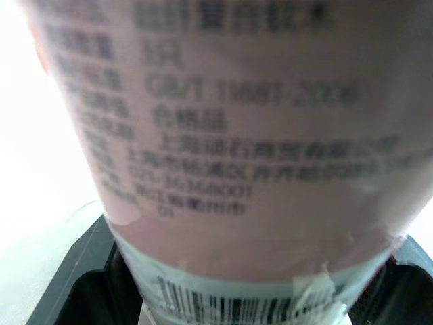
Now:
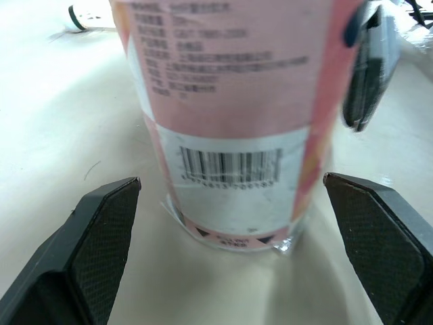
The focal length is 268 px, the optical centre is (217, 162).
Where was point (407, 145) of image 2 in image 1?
out of view
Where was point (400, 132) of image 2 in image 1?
out of view
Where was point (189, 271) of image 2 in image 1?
out of view
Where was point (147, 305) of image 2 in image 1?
out of view
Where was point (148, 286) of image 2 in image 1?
out of view
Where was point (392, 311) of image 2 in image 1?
on the gripper
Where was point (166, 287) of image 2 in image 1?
out of view
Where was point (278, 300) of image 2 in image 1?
out of view
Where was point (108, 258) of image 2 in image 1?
on the gripper
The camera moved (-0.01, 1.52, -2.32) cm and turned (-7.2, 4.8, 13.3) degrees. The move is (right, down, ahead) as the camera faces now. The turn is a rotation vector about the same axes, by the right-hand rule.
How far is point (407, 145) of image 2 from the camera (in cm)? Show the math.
In image 1: out of view, so can't triangulate
Estimated depth: about 13.1 cm
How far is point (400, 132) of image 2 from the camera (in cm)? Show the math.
In image 1: out of view, so can't triangulate
Estimated depth: about 13.9 cm
